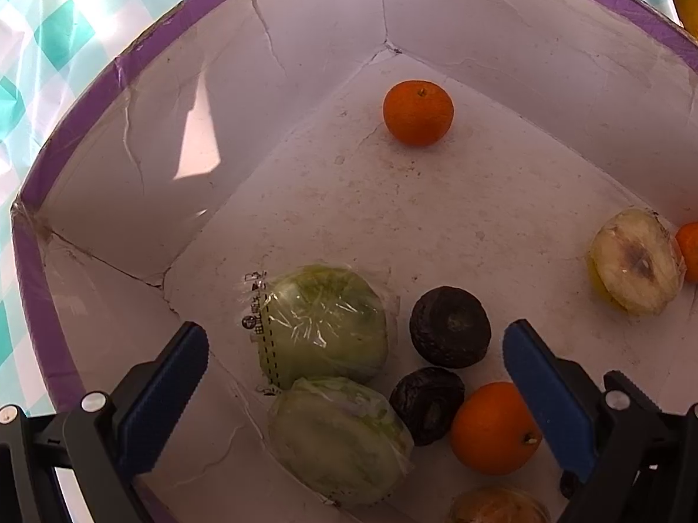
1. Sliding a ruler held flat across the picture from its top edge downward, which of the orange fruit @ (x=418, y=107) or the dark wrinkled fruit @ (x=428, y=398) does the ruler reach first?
the orange fruit
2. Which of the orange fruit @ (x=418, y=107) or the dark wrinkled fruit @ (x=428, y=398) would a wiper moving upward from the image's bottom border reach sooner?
the dark wrinkled fruit
